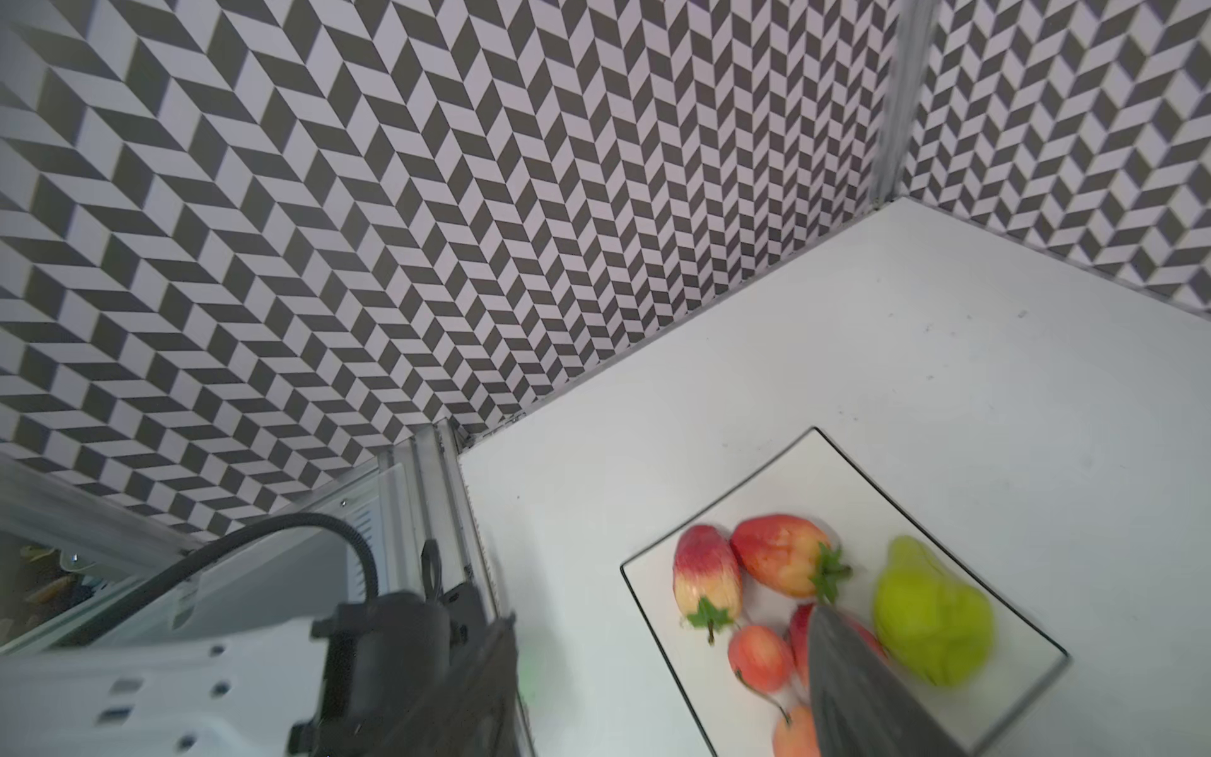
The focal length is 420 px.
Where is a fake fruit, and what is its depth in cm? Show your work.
Position in the image: (783, 554)
Opposite edges: (773, 589), (808, 520)
Span in the image = sqrt((808 - 773)^2 + (589 - 520)^2) = 77 px
Actual span: about 5.6 cm
Depth = focal length * actual span / span in the image = 420 * 5.6 / 77 = 30.5 cm
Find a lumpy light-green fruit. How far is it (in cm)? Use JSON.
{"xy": [931, 616], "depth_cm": 25.9}
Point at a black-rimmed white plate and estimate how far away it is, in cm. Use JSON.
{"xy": [721, 508], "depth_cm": 38.4}
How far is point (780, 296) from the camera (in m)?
0.54
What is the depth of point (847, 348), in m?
0.47
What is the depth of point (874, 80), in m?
0.56
